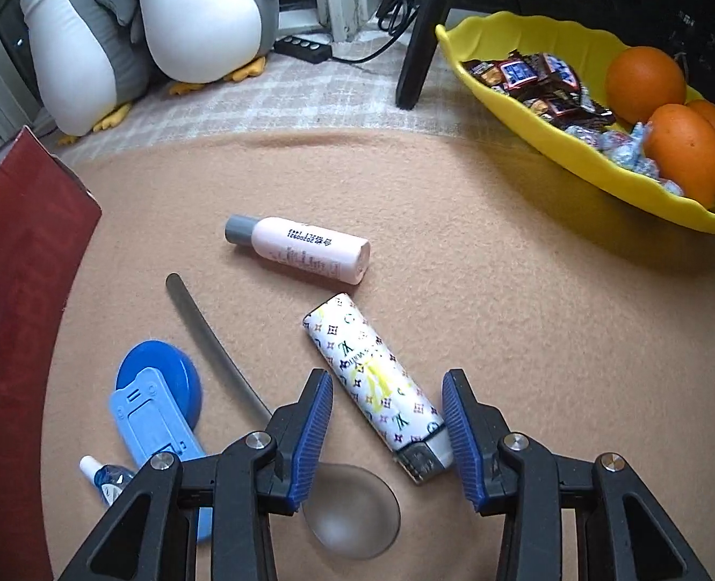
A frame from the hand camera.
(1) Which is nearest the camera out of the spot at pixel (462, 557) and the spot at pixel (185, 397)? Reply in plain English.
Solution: The nearer one is the spot at pixel (462, 557).
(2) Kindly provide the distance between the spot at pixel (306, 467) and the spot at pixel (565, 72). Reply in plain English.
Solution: 9.9 in
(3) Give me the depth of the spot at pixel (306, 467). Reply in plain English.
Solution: It's 3.1 in away.
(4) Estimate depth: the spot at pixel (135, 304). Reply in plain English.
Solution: The spot at pixel (135, 304) sits about 6.3 in away.
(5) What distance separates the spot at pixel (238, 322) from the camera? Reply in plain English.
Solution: Close to 5.9 in.
